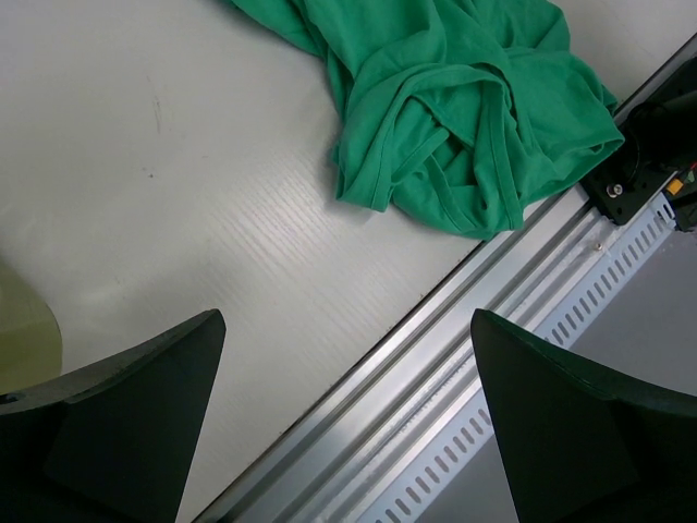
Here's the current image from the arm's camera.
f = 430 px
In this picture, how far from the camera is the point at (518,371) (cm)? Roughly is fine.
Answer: Roughly 11 centimetres.
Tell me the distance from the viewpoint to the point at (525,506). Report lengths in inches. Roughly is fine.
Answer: Roughly 4 inches.
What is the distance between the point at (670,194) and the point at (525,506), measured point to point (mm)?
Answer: Roughly 447 millimetres.
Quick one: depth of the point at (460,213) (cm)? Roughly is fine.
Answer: Roughly 33 centimetres.
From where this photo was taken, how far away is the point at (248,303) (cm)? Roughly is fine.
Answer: Roughly 31 centimetres.
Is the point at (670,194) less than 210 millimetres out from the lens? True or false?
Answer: False.
